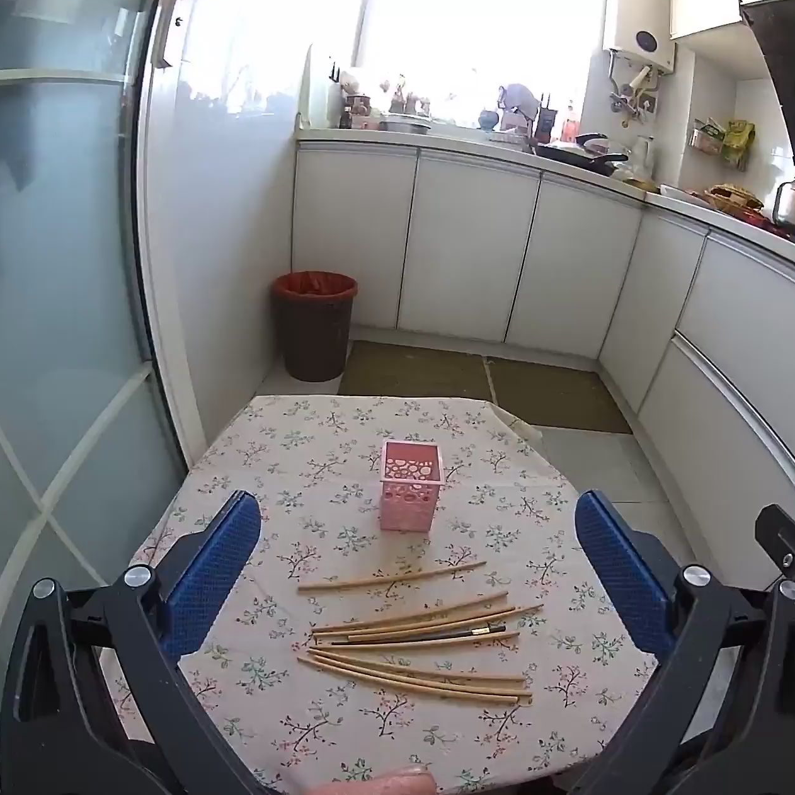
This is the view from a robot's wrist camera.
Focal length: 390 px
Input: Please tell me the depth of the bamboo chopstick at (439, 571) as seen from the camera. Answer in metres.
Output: About 0.448 meters
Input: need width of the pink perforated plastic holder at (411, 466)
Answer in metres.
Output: About 0.071 meters
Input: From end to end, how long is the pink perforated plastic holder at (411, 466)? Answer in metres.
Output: About 0.118 meters
